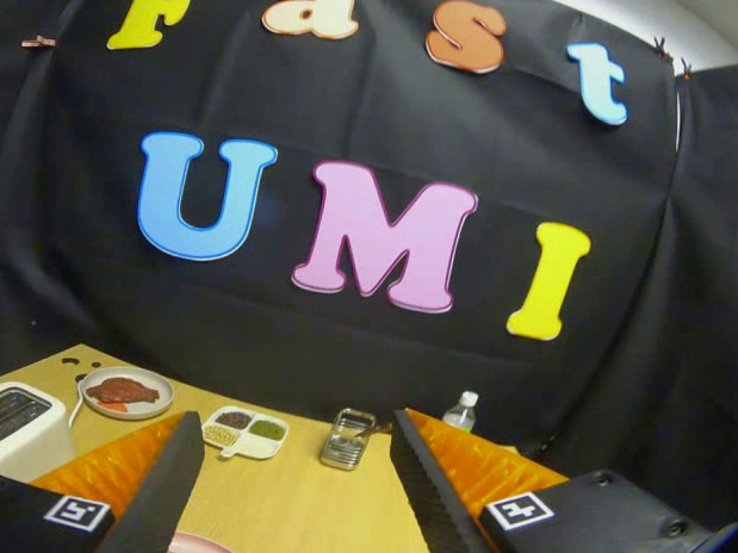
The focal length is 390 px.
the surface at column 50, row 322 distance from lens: 803 millimetres
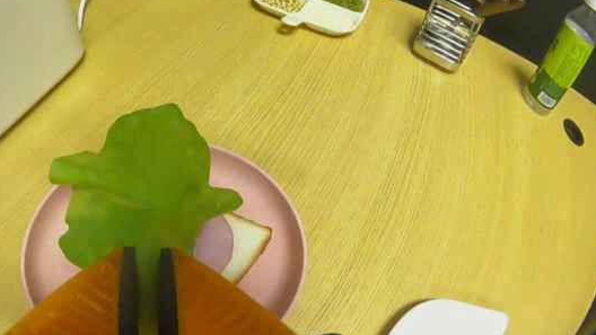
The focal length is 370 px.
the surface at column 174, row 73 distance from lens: 368 millimetres
